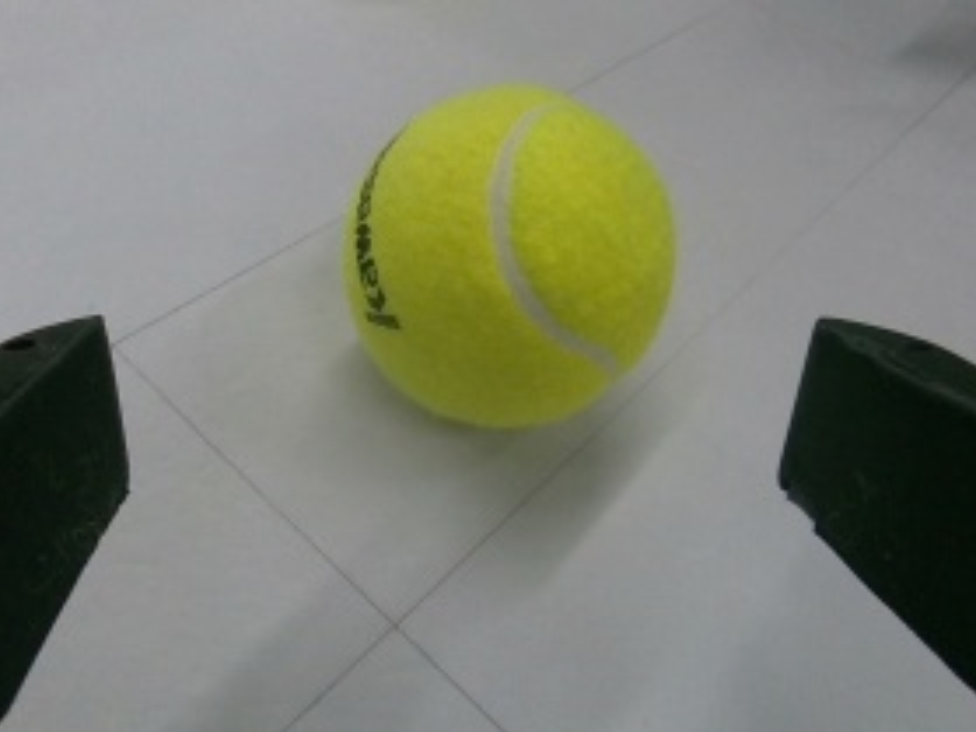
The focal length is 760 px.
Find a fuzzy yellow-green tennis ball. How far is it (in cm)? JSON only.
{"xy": [512, 218], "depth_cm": 12.5}
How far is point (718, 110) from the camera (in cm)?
26.7
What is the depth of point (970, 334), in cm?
20.9
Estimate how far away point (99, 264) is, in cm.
18.8
